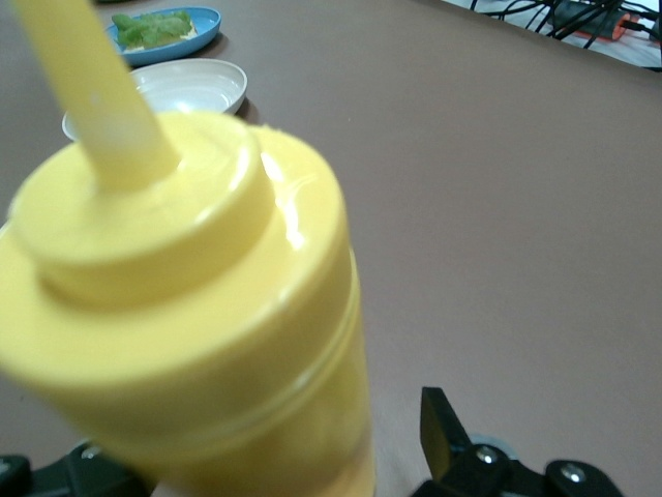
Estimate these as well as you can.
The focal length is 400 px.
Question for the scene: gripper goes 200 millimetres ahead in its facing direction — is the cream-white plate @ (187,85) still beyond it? Yes.
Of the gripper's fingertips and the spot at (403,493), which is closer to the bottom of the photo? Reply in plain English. The spot at (403,493) is closer to the bottom edge than the gripper's fingertips.
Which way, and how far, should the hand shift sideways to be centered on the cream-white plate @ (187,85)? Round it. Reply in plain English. The left-right offset of the cream-white plate @ (187,85) with respect to the end effector is 6 inches to the left.
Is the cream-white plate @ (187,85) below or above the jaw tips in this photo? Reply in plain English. In the photo, the cream-white plate @ (187,85) is above the jaw tips.
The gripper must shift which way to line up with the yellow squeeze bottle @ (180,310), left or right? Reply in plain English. The yellow squeeze bottle @ (180,310) is positioned to the gripper's left.
